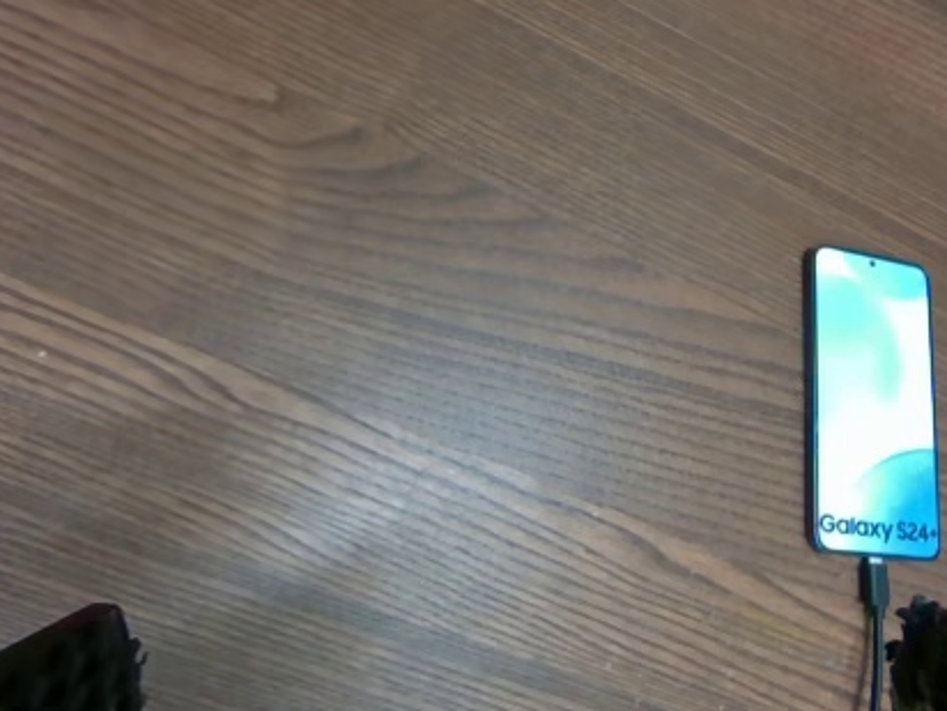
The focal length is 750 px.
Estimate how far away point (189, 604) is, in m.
0.28
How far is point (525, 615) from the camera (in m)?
0.32
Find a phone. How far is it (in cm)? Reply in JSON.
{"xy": [874, 518], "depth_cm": 36.6}
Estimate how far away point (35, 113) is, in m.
0.30
